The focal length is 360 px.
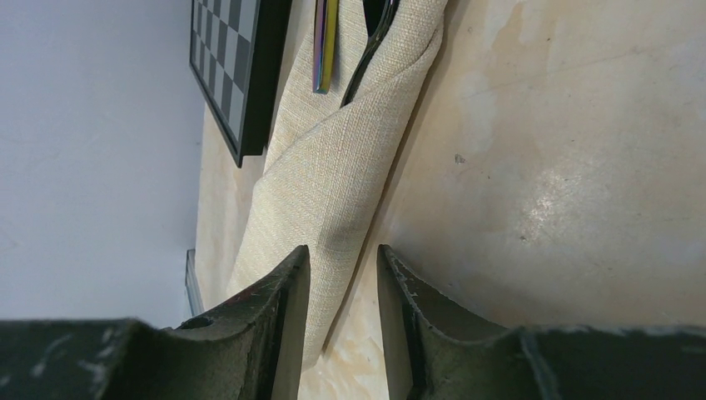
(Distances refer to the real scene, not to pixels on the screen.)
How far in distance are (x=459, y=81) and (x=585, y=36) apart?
3.8 centimetres

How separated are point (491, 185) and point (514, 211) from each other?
0.035 ft

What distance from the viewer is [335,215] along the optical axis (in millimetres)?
148

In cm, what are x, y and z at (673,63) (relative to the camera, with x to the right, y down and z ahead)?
(6.3, -2.7, 7.0)

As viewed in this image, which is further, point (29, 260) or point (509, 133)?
point (29, 260)

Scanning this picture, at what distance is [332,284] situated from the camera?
0.165m

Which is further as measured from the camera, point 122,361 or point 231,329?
point 231,329

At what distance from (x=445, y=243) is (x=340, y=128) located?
0.183 ft

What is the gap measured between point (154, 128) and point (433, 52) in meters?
0.531

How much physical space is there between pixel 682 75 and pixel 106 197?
659 mm

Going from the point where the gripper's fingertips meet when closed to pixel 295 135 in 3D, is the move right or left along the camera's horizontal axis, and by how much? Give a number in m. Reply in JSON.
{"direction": "left", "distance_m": 0.026}

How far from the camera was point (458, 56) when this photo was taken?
0.117m

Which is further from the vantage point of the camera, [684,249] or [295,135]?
[295,135]

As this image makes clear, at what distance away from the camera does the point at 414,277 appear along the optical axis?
0.106 meters

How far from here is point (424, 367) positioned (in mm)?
60

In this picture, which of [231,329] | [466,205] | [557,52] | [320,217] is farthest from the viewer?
[320,217]

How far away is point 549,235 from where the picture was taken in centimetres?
9.2

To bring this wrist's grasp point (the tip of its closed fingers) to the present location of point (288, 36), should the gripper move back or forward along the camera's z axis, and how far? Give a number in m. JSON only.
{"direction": "forward", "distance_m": 0.090}

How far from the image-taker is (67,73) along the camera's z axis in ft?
1.491

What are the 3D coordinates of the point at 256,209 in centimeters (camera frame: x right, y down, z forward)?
(-5.4, 0.4, 20.1)

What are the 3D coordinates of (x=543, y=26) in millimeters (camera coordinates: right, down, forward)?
(49, -46, 92)

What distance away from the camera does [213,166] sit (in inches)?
17.95

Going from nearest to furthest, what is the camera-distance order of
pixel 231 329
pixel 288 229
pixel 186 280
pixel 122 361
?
pixel 122 361, pixel 231 329, pixel 288 229, pixel 186 280

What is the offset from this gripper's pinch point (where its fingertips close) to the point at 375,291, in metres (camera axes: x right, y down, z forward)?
(0.014, 0.019, 0.011)

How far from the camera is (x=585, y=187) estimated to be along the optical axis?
0.278 ft

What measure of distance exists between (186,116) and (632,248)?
0.583 meters

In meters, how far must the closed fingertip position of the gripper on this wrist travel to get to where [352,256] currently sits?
0.011
